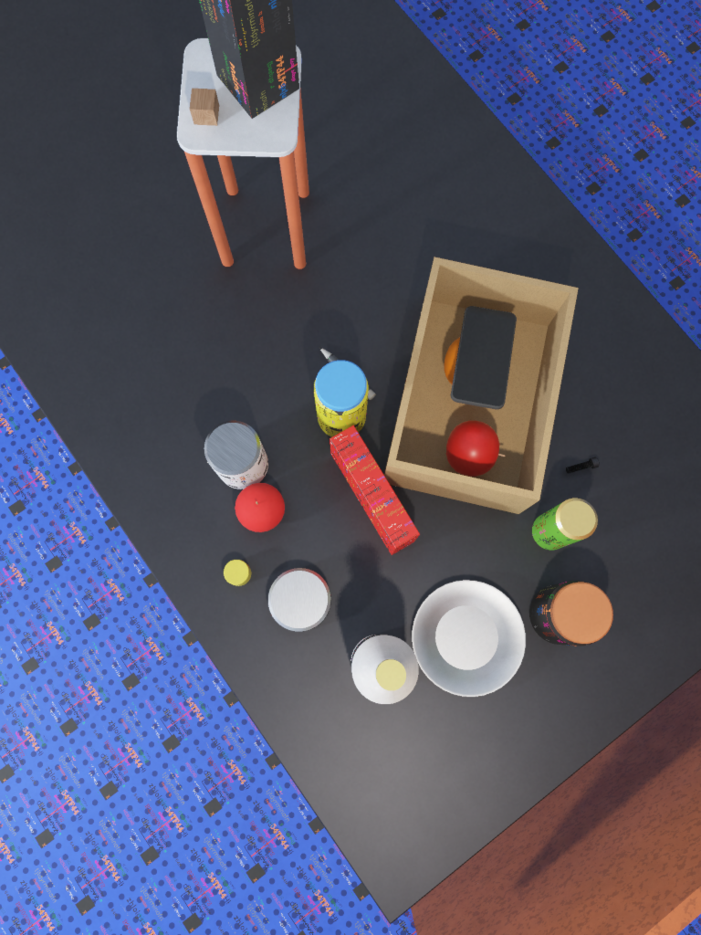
[request] If I'm looking through this camera, how far away is point 300,287?
[reply] About 1.167 m from the camera.
[request] If I'm looking through this camera, how far away is the cube at 204,107?
[reply] About 0.861 m from the camera.
[request] If I'm looking through this camera, how far away is the bolt at 584,465?
[reply] About 1.100 m from the camera.
[request] If I'm looking through this camera, how far away is the bottle at 384,669?
[reply] About 0.759 m from the camera.
[request] If I'm looking through this camera, how far away is the plate at 468,638?
[reply] About 1.056 m from the camera.
[request] If I'm looking through this camera, how far away is point 94,100?
[reply] About 1.232 m from the camera.
[request] distance from camera to point 419,411?
[reply] It's about 1.124 m away.
[request] Is it point 614,561 or point 689,284 that's closer to the camera?
[reply] Should be point 614,561.
